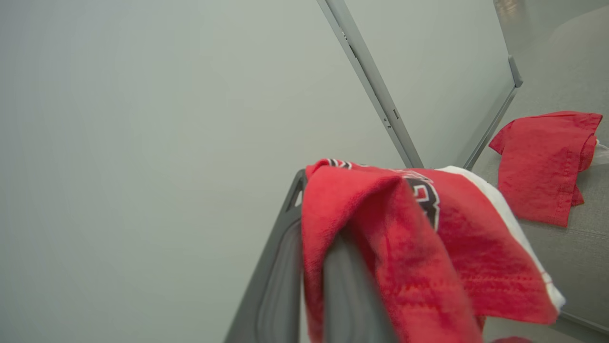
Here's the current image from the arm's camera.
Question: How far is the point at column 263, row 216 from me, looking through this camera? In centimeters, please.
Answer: 51.5 cm.

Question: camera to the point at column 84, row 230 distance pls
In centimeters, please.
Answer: 34.9 cm.

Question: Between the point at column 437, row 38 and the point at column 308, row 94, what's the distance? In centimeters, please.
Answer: 60.9 cm.

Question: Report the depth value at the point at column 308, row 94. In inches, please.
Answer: 22.1 in.

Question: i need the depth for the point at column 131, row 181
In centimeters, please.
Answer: 38.1 cm.

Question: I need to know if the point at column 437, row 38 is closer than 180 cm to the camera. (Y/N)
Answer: Y.

